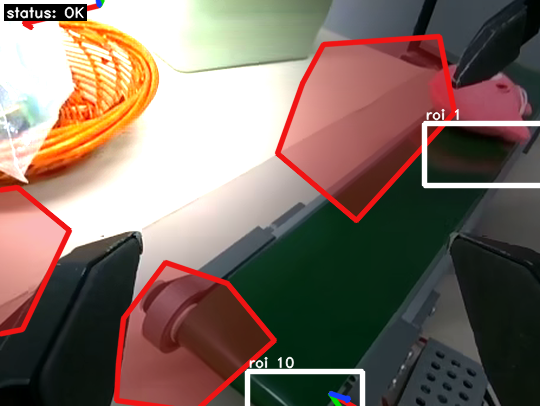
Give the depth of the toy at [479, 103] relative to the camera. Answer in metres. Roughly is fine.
approx. 0.44 m
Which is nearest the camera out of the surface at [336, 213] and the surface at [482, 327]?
the surface at [482, 327]
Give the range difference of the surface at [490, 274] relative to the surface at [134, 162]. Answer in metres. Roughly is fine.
approx. -0.33 m
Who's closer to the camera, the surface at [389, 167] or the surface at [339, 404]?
the surface at [339, 404]
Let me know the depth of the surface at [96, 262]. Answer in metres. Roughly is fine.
approx. 0.08 m
